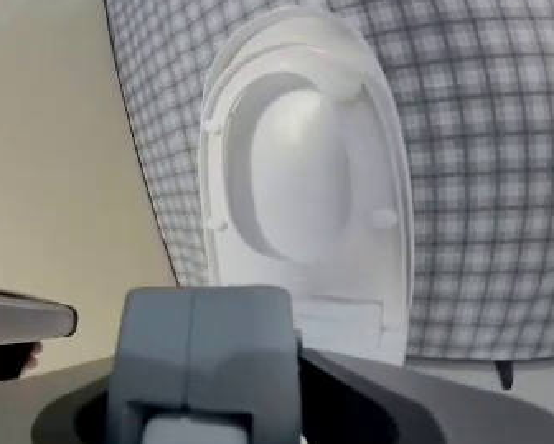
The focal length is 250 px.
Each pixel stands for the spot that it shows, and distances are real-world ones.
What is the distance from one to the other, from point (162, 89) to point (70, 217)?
607 millimetres

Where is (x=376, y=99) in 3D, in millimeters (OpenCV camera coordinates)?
(141, -166, 321)

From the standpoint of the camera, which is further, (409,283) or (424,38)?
(424,38)

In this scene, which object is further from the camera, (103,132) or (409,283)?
(103,132)

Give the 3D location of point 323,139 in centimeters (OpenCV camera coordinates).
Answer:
(8.1, -13.8, 41.2)

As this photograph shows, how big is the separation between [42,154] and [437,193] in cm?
121.9

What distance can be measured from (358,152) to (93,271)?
100.8cm

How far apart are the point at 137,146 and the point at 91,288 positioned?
0.682m

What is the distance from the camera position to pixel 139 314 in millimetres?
61

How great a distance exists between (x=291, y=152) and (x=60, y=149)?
0.880m

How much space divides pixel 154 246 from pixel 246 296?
1.198 meters

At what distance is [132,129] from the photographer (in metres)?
1.005

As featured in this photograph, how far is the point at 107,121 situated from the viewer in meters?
0.889

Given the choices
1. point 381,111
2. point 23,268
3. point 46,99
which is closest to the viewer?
point 381,111

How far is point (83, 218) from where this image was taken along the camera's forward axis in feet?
2.583

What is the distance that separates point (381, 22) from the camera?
0.454m

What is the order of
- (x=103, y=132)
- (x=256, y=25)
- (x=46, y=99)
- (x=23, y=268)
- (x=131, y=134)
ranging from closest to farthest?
(x=256, y=25), (x=23, y=268), (x=46, y=99), (x=103, y=132), (x=131, y=134)

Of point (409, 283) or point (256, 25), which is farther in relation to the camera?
point (256, 25)

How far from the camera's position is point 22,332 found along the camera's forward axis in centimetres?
10.2

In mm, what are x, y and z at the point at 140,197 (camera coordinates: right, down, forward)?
(-639, -121, 1056)

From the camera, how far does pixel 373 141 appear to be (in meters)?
0.339

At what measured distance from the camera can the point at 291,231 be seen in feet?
1.562

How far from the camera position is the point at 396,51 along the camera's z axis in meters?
0.469
